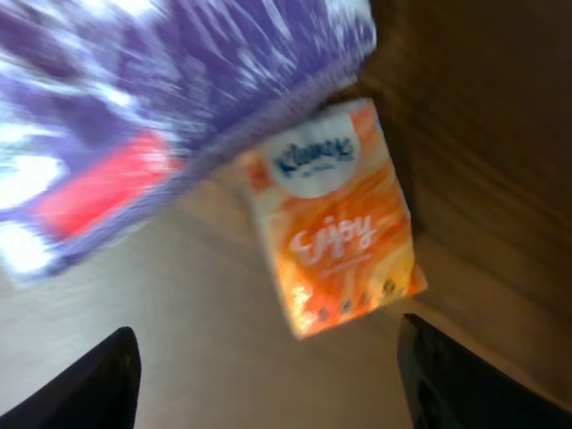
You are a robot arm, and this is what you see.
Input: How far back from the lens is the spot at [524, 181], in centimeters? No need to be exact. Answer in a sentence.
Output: Looking through the camera, the spot at [524, 181] is about 18 centimeters away.
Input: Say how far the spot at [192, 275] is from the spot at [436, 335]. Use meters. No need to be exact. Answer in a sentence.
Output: The direct distance between the spot at [192, 275] and the spot at [436, 335] works out to 0.11 meters.
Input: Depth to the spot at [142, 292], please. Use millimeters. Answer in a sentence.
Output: The spot at [142, 292] appears at a camera distance of 158 millimeters.
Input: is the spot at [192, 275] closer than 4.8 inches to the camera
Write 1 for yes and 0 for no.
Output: 0
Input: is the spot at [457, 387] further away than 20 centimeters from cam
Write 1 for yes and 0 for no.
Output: 0
